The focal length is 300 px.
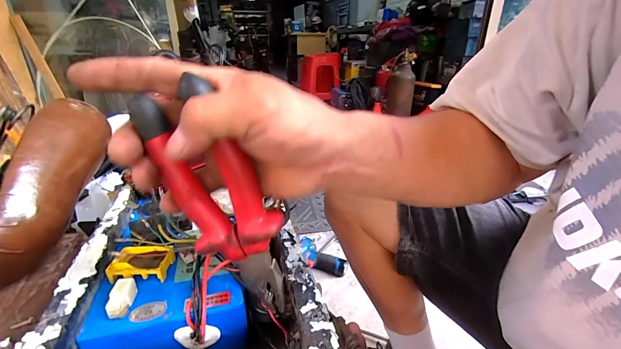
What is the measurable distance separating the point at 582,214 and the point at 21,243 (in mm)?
542

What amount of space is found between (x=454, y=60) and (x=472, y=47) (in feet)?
0.370

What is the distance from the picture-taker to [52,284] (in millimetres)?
384

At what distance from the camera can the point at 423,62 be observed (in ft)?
7.994

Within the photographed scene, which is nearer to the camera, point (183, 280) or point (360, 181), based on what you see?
point (360, 181)

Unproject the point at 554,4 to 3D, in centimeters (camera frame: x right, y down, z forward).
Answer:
(19.3, -13.4, 23.4)

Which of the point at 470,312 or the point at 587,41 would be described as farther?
the point at 470,312

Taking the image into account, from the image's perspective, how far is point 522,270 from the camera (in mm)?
358

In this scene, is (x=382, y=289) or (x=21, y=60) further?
(x=21, y=60)

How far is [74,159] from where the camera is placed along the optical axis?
410mm

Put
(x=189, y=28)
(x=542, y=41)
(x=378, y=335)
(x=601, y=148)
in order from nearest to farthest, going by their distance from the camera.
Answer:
1. (x=601, y=148)
2. (x=542, y=41)
3. (x=189, y=28)
4. (x=378, y=335)

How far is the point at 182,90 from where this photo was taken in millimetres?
183

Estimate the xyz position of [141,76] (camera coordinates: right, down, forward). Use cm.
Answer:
(-11.0, -6.3, 19.2)

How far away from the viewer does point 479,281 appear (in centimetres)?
41.0

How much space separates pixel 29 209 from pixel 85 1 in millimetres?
1485

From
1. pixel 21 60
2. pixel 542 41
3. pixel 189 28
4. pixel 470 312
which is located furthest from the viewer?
pixel 21 60

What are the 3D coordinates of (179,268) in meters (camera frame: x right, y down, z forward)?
(-0.137, 0.098, 0.310)

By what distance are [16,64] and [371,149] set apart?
146.6 cm

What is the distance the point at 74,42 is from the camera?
4.597 ft

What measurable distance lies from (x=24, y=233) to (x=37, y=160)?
9.1cm

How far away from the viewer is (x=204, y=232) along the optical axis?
0.220 metres

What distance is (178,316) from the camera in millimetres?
258

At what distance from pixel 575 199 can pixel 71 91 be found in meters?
2.122
